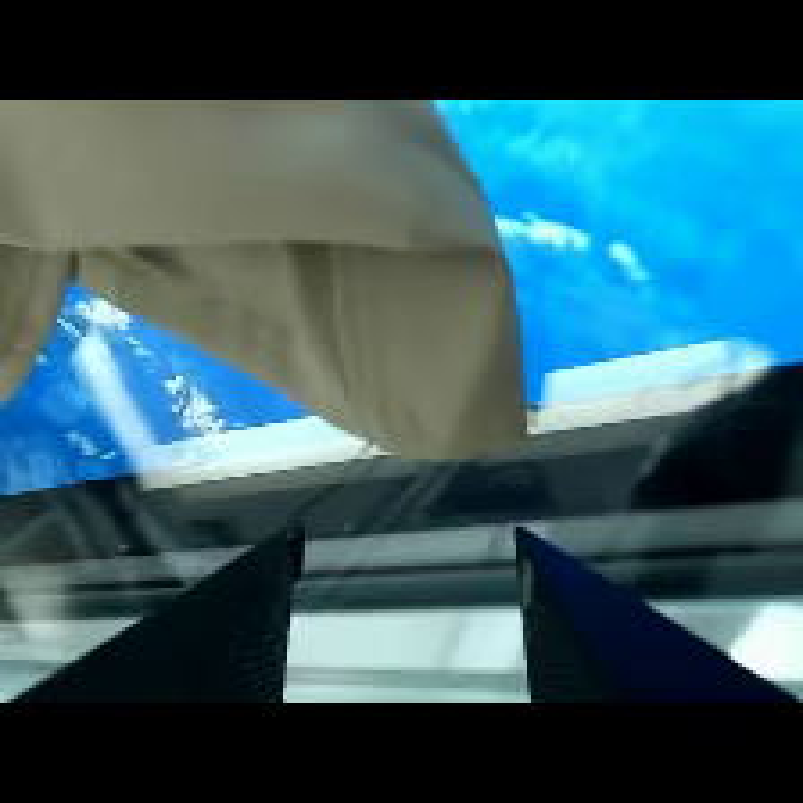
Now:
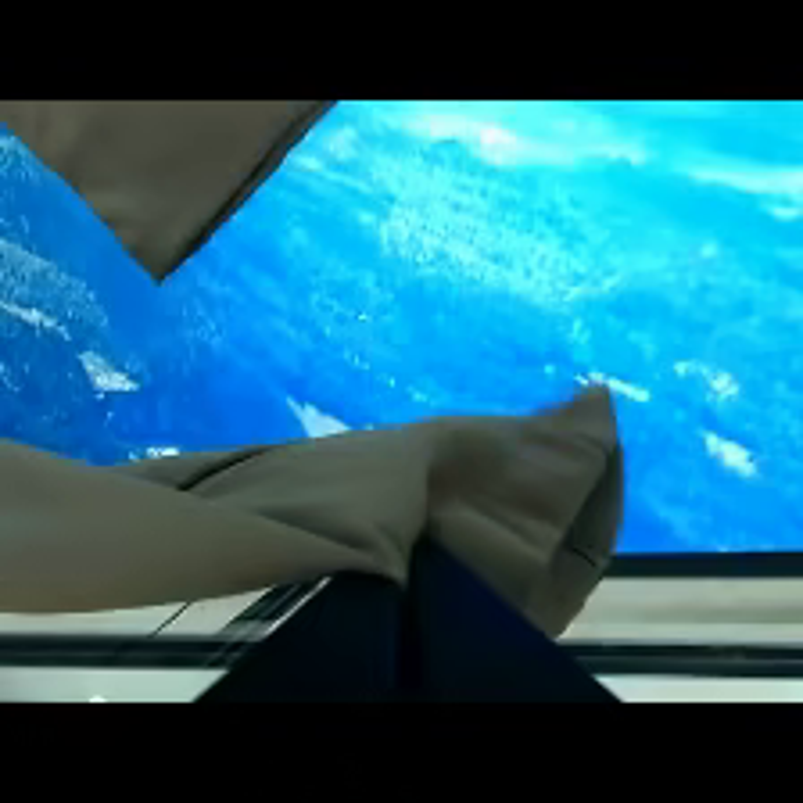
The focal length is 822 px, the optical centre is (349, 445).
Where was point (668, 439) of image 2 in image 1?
out of view
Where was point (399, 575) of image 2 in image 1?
on the gripper
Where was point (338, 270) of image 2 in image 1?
out of view
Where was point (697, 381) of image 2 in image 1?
out of view
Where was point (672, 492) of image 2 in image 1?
out of view
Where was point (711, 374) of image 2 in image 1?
out of view
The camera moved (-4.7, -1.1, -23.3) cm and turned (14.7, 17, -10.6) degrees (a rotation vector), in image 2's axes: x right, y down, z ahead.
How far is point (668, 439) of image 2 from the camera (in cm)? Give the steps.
In image 1: out of view, so can't triangulate
Depth by eye ≈ 41.8 cm
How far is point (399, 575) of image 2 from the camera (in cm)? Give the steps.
In image 1: it moves with the camera, so can't triangulate
Depth by eye ≈ 14.2 cm
